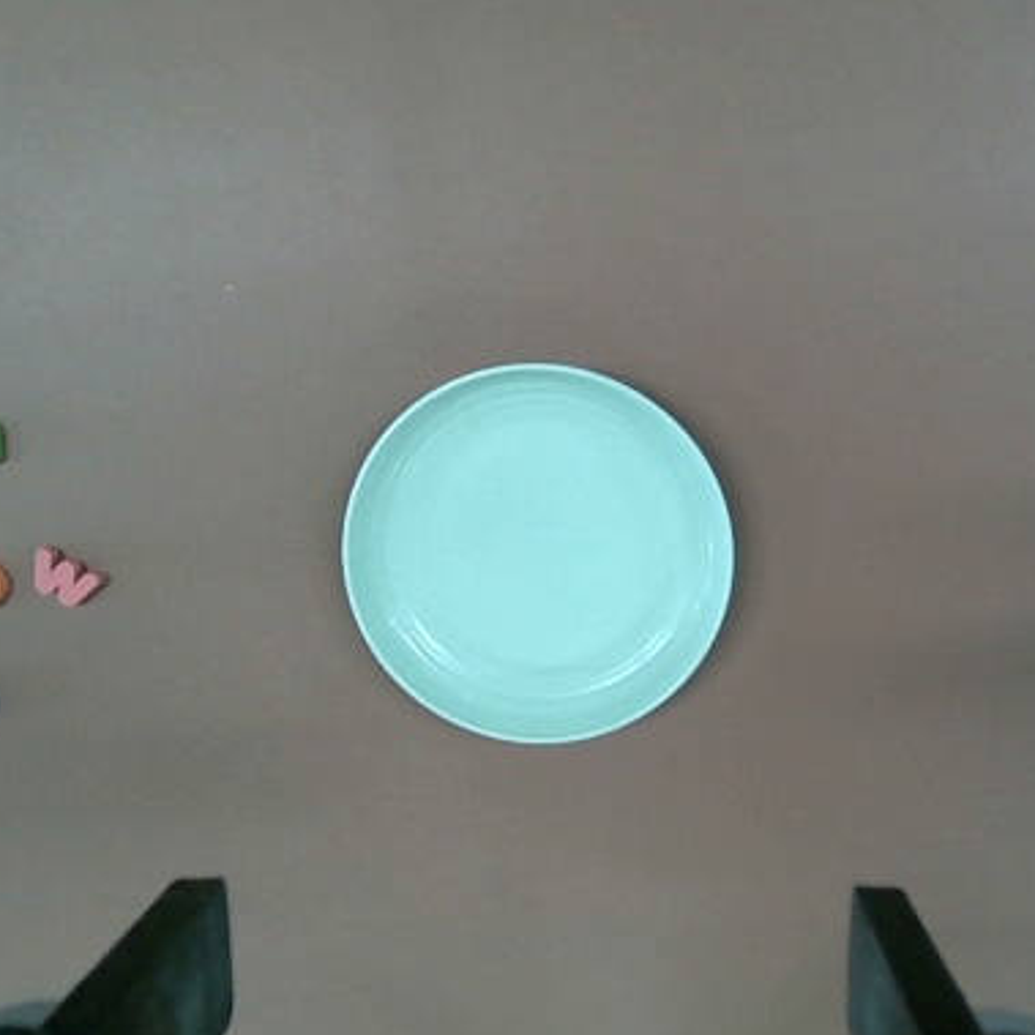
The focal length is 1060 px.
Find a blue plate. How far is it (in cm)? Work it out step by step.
Position in the image: (536, 520)
Edges: (366, 639), (708, 468)
Size in pixels = sqrt((708 - 366)^2 + (639 - 468)^2) = 382 px
True size: about 19.8 cm
Depth = focal length * true size / size in pixels = 1060 * 19.8 / 382 = 54.9 cm
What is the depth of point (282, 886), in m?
0.61
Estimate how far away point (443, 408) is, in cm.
53.0
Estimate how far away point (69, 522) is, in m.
0.57
